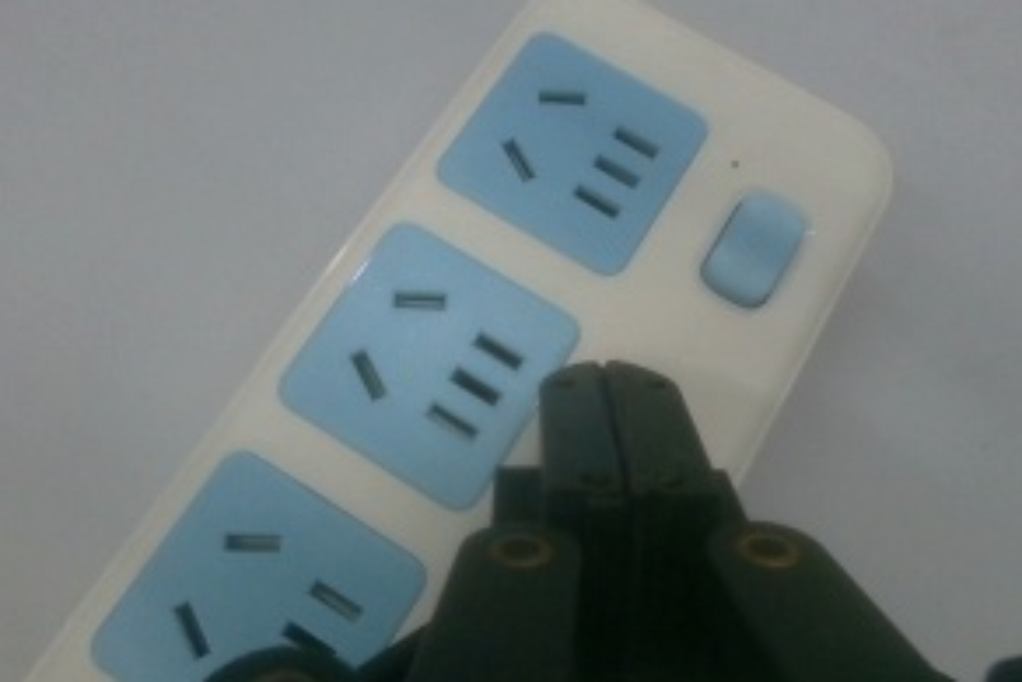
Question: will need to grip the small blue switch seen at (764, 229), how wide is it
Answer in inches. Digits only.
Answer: 0.5

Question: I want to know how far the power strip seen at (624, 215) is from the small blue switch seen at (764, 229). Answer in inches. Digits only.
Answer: 0.9

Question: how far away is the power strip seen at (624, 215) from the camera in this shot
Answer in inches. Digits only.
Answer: 4.9

